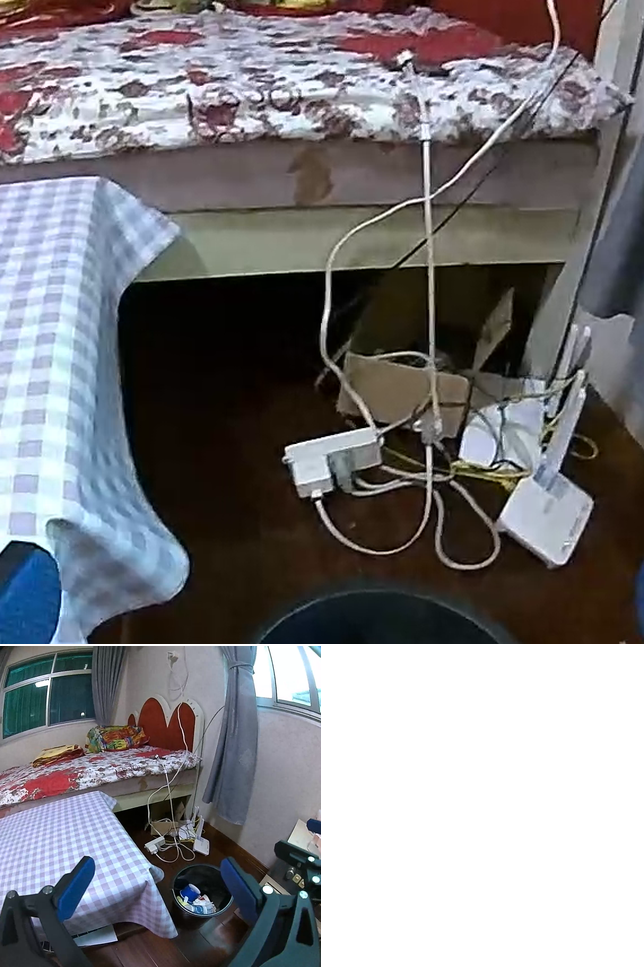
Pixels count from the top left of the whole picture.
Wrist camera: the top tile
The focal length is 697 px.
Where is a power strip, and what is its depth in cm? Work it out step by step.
Location: (332, 462)
Opposite edges: (290, 474), (381, 454)
Apparent span = √((381 - 290)² + (474 - 454)²) = 93 px
Real span ≈ 13.4 cm
Distance from the camera = focal length · real span / apparent span = 697 · 13.4 / 93 = 100.4 cm
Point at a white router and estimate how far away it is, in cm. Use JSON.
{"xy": [548, 513], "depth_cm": 92.0}
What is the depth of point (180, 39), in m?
1.106
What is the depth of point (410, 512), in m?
0.957
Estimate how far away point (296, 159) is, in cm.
84.4
